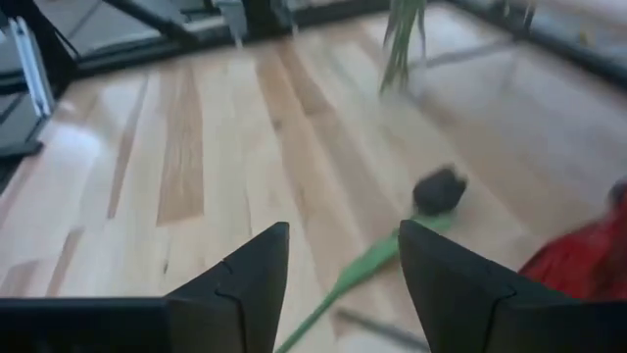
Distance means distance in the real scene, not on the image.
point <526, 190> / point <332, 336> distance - 21.3 centimeters
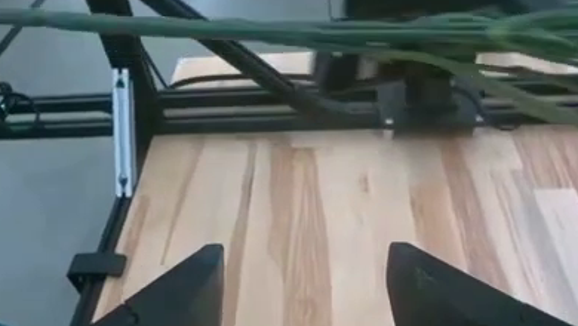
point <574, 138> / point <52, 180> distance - 166.7 centimeters
